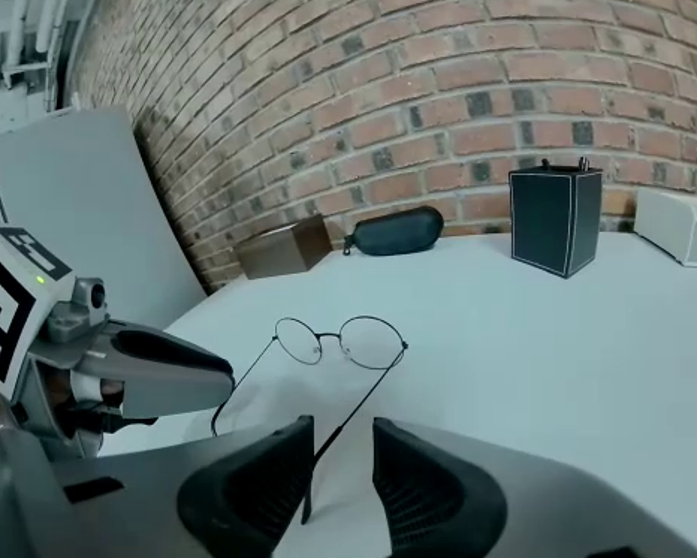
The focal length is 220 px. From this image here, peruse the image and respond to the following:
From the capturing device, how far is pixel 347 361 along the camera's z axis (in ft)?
0.663

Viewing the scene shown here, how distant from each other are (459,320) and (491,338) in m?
0.038

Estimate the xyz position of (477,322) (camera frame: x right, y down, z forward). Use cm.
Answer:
(12.4, 3.9, 19.7)

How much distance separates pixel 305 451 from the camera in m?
0.088

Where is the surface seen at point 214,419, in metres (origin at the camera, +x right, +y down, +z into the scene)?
(-0.129, 0.131, 0.171)

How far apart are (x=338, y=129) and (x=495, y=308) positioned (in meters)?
0.434

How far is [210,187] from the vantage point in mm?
630

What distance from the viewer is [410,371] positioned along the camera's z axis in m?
0.170

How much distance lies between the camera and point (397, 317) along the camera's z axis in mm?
242

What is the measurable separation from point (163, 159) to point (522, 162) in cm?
104.5

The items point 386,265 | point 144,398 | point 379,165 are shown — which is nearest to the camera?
point 144,398

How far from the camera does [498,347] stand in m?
0.162

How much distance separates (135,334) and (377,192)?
1.496 ft

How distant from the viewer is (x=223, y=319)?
0.382m

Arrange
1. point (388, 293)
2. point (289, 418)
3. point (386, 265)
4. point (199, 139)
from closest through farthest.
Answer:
1. point (289, 418)
2. point (388, 293)
3. point (386, 265)
4. point (199, 139)

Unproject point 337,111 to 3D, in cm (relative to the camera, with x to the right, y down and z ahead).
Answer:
(-2.0, -33.8, 41.0)

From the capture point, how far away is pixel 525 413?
0.351 feet

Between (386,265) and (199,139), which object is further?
(199,139)

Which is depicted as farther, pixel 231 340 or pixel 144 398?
pixel 231 340

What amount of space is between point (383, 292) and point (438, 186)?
257 millimetres

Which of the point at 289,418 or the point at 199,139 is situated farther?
the point at 199,139

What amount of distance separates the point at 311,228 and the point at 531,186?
1.325 feet

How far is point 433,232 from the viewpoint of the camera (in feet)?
1.175
